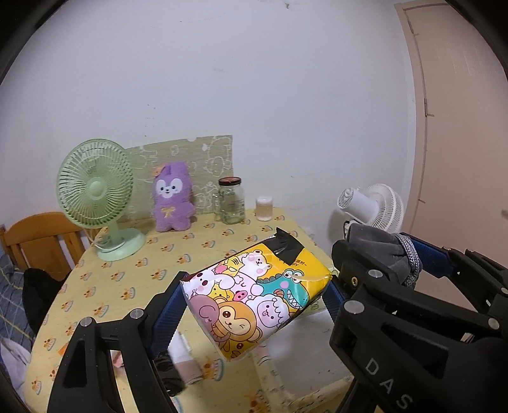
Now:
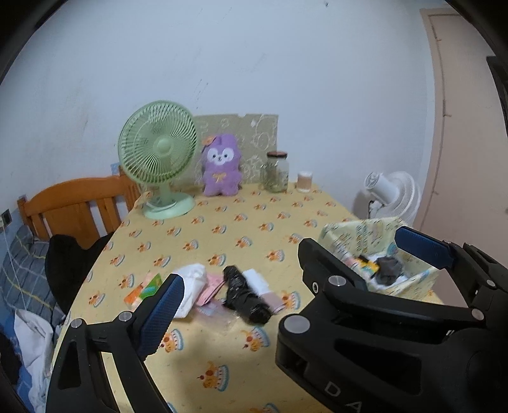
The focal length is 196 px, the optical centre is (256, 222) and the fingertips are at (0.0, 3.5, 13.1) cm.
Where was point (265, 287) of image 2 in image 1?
[185, 354]
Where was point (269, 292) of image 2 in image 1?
[188, 360]
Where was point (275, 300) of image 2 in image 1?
[193, 368]
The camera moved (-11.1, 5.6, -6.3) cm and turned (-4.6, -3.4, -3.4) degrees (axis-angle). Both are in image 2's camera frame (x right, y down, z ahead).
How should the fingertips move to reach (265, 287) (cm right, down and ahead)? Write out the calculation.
In image 1: (185, 354)
Lens distortion: too large to triangulate
Estimated depth ≈ 30.1 cm
Right of the camera ≈ 1.5 cm
Down from the camera ≈ 10.4 cm
Offset = (right, down, depth) − fingertips = (1.5, 10.4, 30.1) − (0.0, 3.5, 13.1) = (1.5, 6.9, 17.0) cm
Between the fingers? no
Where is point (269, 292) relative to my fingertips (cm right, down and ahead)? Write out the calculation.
In image 1: (188, 360)
Lens distortion: too large to triangulate
Estimated depth ≈ 28.7 cm
Right of the camera ≈ 2.0 cm
Down from the camera ≈ 10.8 cm
Offset = (right, down, depth) − fingertips = (2.0, 10.8, 28.7) − (0.0, 3.5, 13.1) = (2.0, 7.3, 15.6) cm
Between the fingers? no
